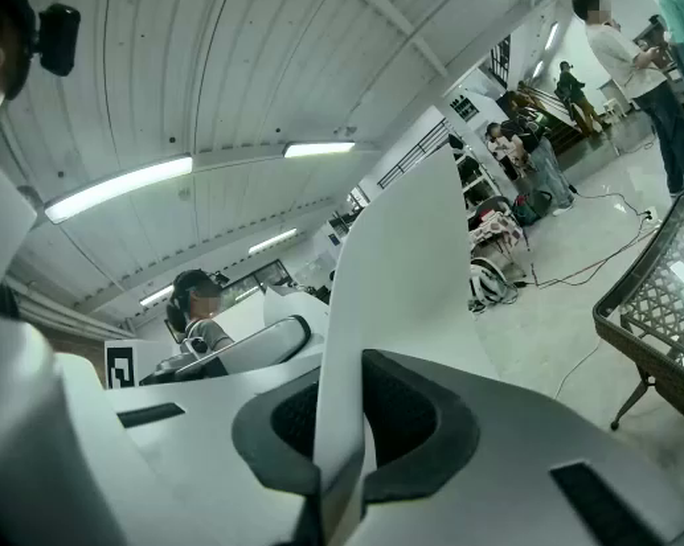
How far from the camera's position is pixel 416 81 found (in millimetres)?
2289

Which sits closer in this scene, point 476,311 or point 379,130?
point 476,311

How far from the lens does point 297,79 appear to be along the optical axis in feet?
5.041

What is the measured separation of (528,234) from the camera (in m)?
2.049

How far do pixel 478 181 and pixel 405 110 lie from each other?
201.0 cm

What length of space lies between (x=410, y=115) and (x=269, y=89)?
9.136ft

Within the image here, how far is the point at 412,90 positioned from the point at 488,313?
367.0 cm

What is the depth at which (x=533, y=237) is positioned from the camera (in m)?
1.900

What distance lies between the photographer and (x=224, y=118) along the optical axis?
1.533 metres

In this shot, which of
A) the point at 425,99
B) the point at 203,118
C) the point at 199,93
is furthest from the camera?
the point at 425,99

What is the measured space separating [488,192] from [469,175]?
422 millimetres

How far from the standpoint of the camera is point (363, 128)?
3.050 meters

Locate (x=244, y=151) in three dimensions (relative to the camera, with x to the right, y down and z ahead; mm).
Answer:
(-1235, -1460, 2086)

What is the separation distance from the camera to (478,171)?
2.409 meters

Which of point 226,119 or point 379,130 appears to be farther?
point 379,130

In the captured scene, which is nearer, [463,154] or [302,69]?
[302,69]

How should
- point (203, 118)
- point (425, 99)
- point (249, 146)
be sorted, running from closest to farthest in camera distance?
1. point (203, 118)
2. point (249, 146)
3. point (425, 99)

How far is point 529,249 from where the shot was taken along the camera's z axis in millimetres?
1810

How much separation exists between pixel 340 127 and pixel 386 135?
4.294ft

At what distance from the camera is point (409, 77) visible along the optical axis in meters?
2.148

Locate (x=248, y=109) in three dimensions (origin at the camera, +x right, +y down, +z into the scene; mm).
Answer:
(-1019, -1665, 1594)

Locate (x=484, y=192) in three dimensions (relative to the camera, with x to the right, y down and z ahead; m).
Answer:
(2.243, -1.236, 2.537)

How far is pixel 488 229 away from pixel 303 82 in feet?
8.189
